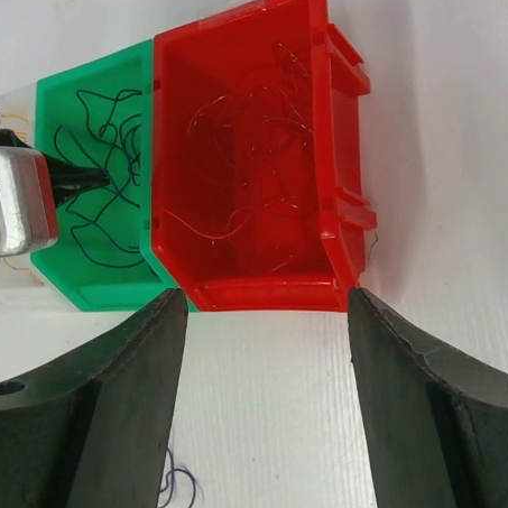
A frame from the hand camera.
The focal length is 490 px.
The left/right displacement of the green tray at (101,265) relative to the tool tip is thirteen centimetres left.
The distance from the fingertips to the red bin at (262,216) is twenty centimetres.
